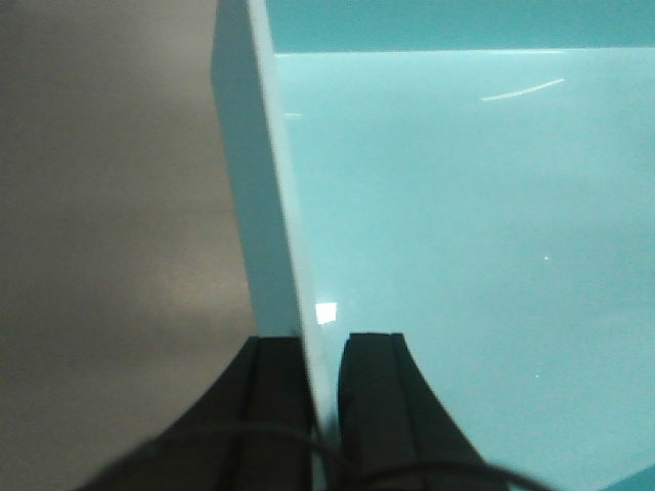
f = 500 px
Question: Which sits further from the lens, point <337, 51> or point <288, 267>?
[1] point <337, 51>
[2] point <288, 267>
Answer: 1

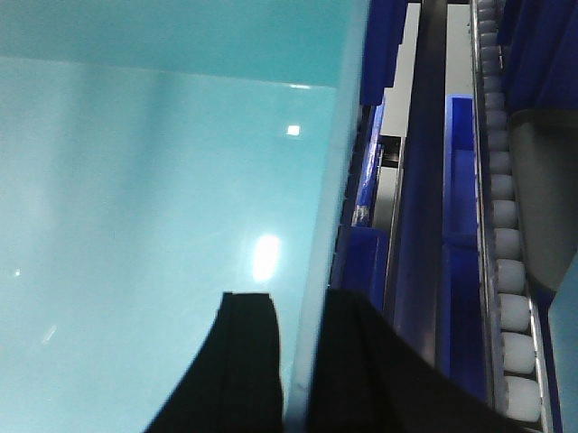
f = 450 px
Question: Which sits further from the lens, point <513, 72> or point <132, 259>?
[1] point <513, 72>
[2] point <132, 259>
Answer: 1

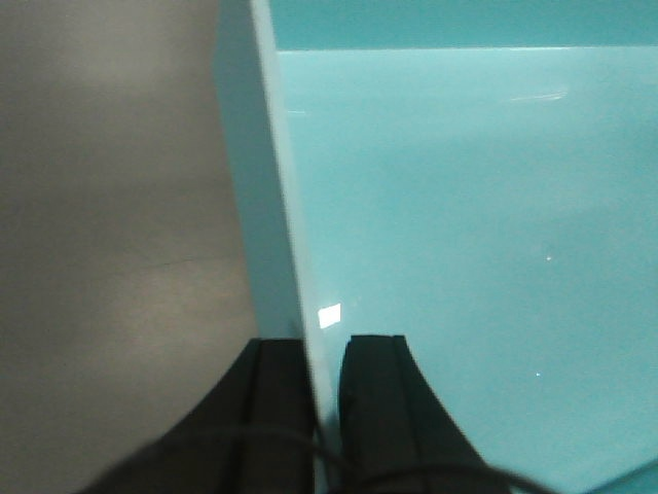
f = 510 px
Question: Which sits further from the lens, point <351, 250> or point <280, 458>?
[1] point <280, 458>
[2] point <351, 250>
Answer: 2

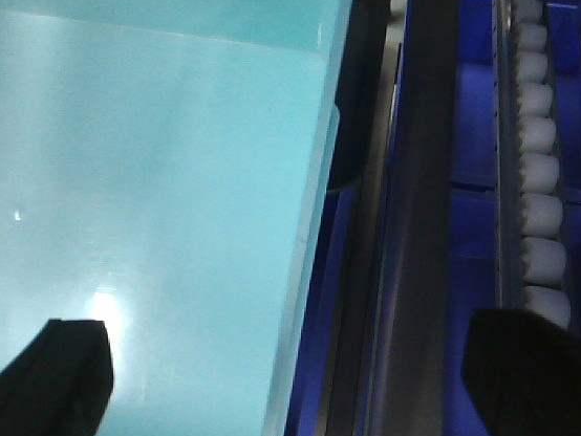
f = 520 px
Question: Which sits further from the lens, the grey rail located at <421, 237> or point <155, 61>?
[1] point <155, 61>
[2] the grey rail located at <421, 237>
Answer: 2

